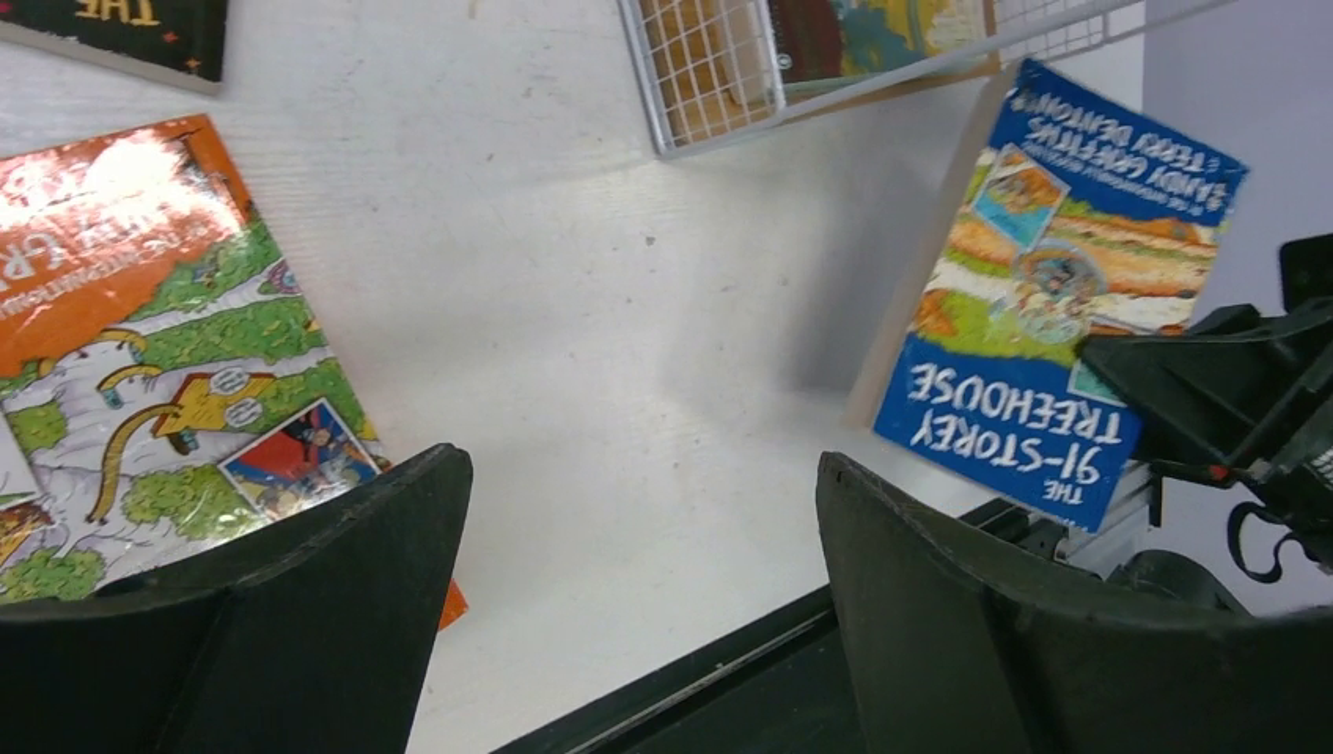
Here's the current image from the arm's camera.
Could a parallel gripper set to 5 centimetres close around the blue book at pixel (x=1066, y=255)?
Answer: No.
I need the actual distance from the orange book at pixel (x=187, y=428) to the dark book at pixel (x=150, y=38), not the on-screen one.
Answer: Approximately 119 millimetres.
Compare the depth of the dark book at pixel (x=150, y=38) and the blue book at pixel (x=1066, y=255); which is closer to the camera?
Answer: The dark book.
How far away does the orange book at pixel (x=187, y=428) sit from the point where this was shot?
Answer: Approximately 211 millimetres.
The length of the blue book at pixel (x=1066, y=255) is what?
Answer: Approximately 194 millimetres.
